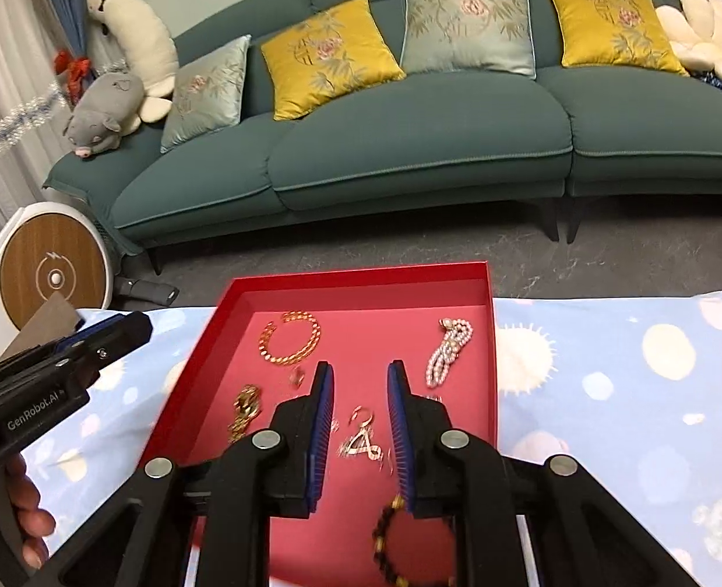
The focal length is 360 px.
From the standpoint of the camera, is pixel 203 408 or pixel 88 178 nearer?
pixel 203 408

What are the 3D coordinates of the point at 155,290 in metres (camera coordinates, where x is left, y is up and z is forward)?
(0.747, 0.004, 1.157)

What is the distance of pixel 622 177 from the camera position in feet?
1.951

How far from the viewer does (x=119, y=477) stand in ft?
0.822

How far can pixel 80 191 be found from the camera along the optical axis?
967 mm

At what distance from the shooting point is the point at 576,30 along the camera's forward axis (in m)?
0.686

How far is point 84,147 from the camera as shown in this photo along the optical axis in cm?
91.9

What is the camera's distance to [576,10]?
664 millimetres

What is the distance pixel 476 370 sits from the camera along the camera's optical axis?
0.828ft

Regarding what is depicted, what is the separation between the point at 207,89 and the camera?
3.430 feet

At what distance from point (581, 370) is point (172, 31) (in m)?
1.997

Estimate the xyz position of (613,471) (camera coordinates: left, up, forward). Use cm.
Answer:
(-15.9, -11.5, 16.4)

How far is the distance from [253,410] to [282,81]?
1.056 m

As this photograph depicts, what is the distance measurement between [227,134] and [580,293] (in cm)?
109.1

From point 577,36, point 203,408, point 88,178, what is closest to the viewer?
point 203,408

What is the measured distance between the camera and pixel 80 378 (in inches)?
5.21

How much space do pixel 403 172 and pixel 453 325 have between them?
0.519 m

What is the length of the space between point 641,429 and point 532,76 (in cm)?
96.9

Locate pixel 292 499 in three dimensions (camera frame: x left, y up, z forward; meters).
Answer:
(0.014, -0.043, 0.066)

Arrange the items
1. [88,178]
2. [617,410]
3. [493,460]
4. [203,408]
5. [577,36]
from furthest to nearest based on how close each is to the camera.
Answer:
[88,178]
[577,36]
[203,408]
[617,410]
[493,460]

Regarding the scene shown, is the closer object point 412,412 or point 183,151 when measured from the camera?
point 412,412

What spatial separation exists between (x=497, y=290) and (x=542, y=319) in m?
0.560
